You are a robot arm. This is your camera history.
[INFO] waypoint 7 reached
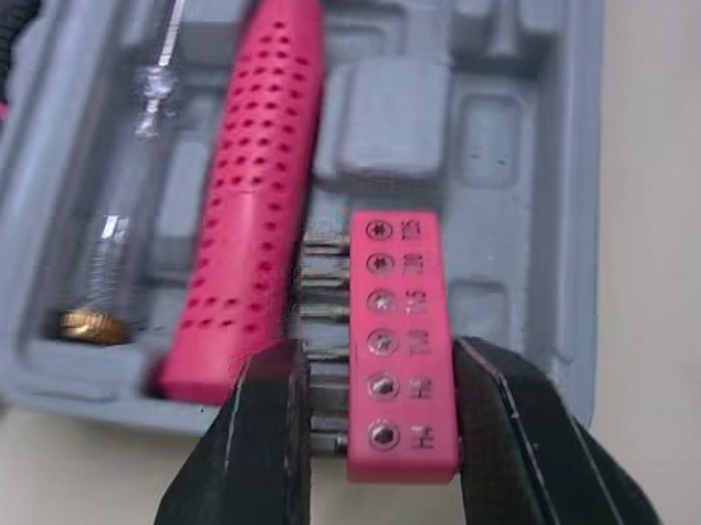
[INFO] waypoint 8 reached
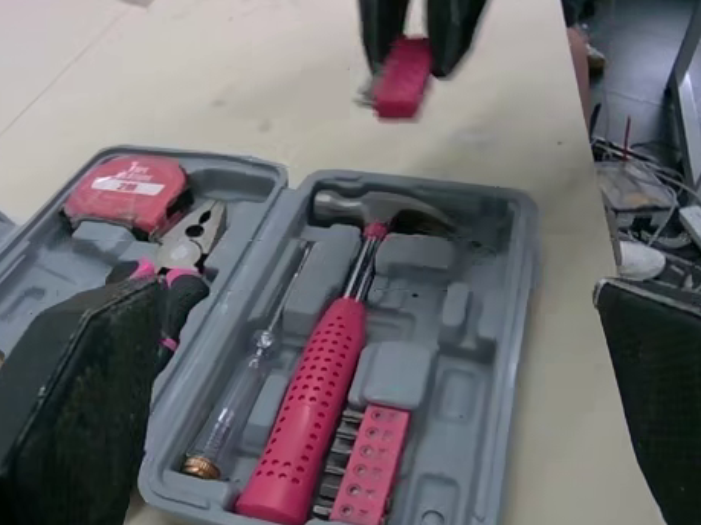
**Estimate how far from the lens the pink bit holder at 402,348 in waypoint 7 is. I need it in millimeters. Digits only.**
97

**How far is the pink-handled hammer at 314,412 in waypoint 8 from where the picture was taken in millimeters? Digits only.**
213

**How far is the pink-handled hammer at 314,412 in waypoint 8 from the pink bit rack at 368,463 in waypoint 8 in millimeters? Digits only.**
27

